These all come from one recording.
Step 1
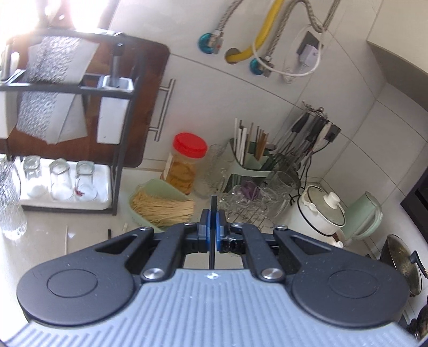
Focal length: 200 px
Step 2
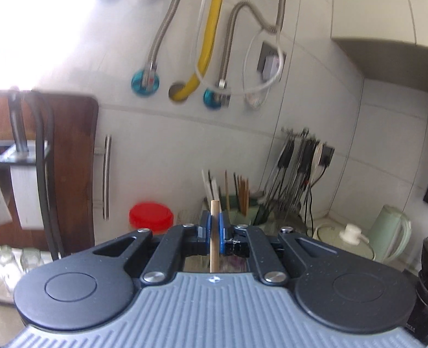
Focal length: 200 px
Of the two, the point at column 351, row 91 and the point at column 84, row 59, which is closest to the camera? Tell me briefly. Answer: The point at column 84, row 59 is nearer the lens.
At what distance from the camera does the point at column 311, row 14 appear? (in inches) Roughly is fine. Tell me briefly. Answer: It's roughly 20 inches from the lens.
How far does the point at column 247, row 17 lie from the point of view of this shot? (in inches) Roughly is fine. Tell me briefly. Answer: It's about 16 inches away.
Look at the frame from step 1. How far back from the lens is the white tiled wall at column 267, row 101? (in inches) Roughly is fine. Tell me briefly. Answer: Looks like 24 inches.
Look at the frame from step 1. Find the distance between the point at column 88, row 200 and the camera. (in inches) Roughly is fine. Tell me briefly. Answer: The camera is 16 inches from the point at column 88, row 200.
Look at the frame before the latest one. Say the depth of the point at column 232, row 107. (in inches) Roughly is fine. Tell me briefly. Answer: It's roughly 23 inches from the lens.
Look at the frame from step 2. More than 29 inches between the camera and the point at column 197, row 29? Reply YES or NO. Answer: NO
